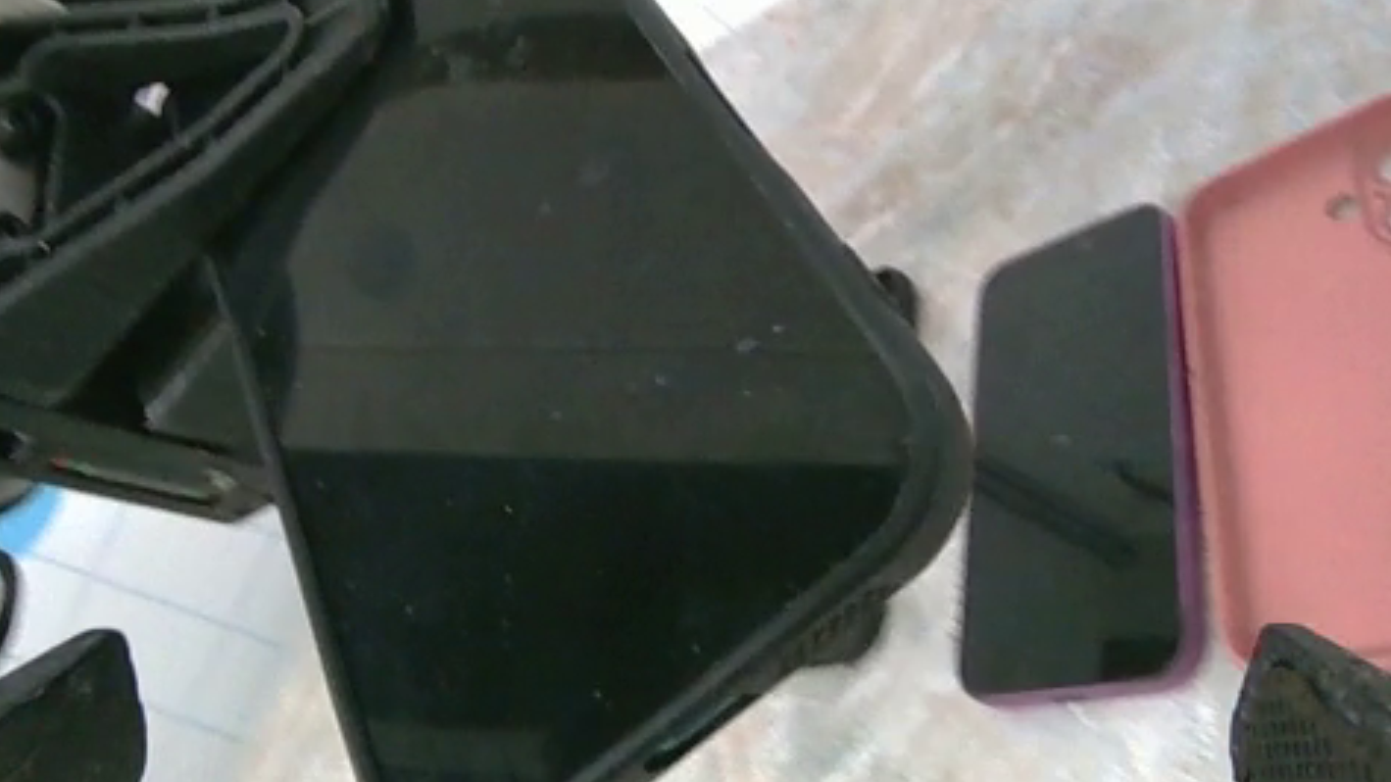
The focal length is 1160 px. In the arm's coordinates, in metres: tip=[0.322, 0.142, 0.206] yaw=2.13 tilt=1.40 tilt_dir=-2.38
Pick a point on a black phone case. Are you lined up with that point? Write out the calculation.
Black phone case: pixel (924, 448)
Going straight down, the gripper lands at: (739, 714)
Error right in the image ≈ 0.023 m
Error up in the image ≈ 0.015 m
Image right, in the arm's axes = (cos(yaw), sin(yaw)) = (cos(2.13), sin(2.13)) = (-0.531, 0.848)
Image up, in the arm's axes = (-sin(yaw), cos(yaw)) = (-0.848, -0.531)
Move = error right × image right + error up × image up = 0.023 × (-0.531, 0.848) + 0.015 × (-0.848, -0.531) = (-0.025, 0.012) m
Goal = tip + move = (0.322, 0.142) + (-0.025, 0.012) = (0.297, 0.154) m
Distance to move = √((-0.025)² + 0.012²) = 0.028 m
Lined up (within 0.02 m)? 0.028 ≥ 0.02, so no
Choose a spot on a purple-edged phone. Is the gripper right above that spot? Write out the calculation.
Purple-edged phone: pixel (1074, 448)
Going straight down, the gripper lands at: (739, 714)
Error right in the image ≈ -0.049 m (measured in the arm's xy plane; from this camera angle, the point appears right of the landing spot)
Error up in the image ≈ 0.166 m
Image right, in the arm's axes = (cos(yaw), sin(yaw)) = (cos(2.13), sin(2.13)) = (-0.531, 0.848)
Image up, in the arm's axes = (-sin(yaw), cos(yaw)) = (-0.848, -0.531)
Move = error right × image right + error up × image up = -0.049 × (-0.531, 0.848) + 0.166 × (-0.848, -0.531) = (-0.115, -0.130) m
Goal = tip + move = (0.322, 0.142) + (-0.115, -0.130) = (0.207, 0.012) m
Distance to move = √((-0.115)² + (-0.130)²) = 0.174 m
Lined up (within 0.02 m)? 0.174 ≥ 0.02, so no
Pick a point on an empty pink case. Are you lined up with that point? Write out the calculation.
Empty pink case: pixel (1377, 386)
Going straight down, the gripper lands at: (739, 714)
Error right in the image ≈ 0.026 m
Error up in the image ≈ 0.142 m
Image right, in the arm's axes = (cos(yaw), sin(yaw)) = (cos(2.13), sin(2.13)) = (-0.531, 0.848)
Image up, in the arm's axes = (-sin(yaw), cos(yaw)) = (-0.848, -0.531)
Move = error right × image right + error up × image up = 0.026 × (-0.531, 0.848) + 0.142 × (-0.848, -0.531) = (-0.134, -0.053) m
Goal = tip + move = (0.322, 0.142) + (-0.134, -0.053) = (0.188, 0.089) m
Distance to move = √((-0.134)² + (-0.053)²) = 0.144 m
Lined up (within 0.02 m)? 0.144 ≥ 0.02, so no
